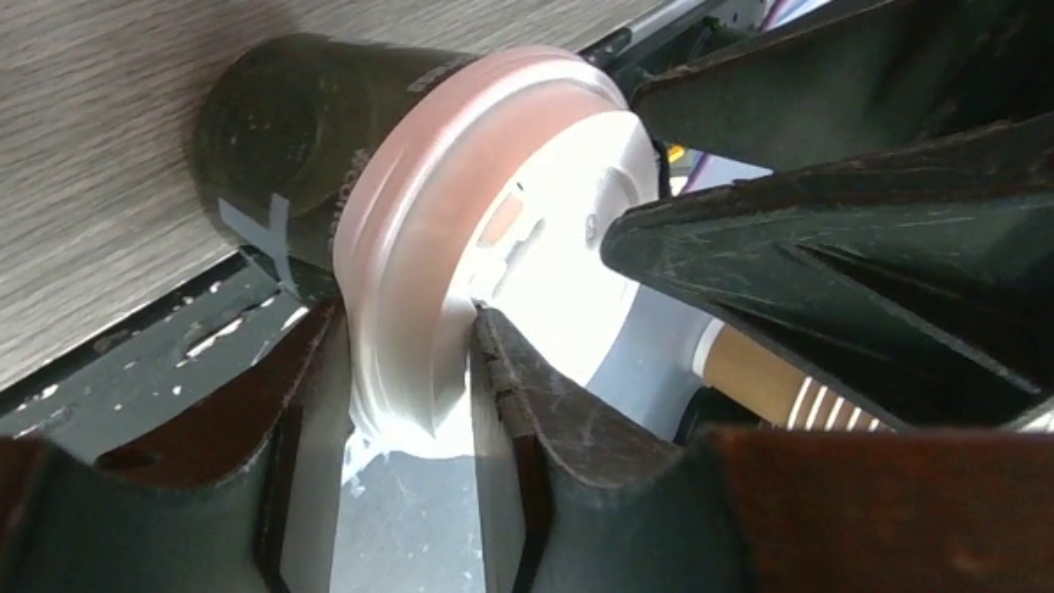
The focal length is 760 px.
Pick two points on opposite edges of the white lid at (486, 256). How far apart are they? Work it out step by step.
True size: about 8.2 cm
Edge pixels: (445, 455), (531, 48)
Size in the image = sqrt((531 - 445)^2 + (455 - 48)^2) = 416 px
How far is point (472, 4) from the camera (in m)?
0.28
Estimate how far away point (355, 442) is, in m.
0.32
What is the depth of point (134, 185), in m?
0.20
